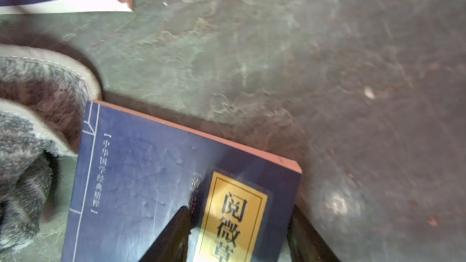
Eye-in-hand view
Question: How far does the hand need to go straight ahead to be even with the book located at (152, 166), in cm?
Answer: The forward distance from the fingertips along the tool axis to the book located at (152, 166) is 1.7 cm.

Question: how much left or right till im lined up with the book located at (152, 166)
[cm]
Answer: Measured left/right from the fingertips, the book located at (152, 166) sits 5.0 cm left.

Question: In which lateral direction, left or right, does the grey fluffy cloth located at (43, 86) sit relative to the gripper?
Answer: With the gripper as reference, the grey fluffy cloth sits to the left.

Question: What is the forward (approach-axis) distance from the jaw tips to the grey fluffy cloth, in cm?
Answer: Along the gripper's pointing direction, the grey fluffy cloth lies ahead of the fingertips by 6.0 cm.

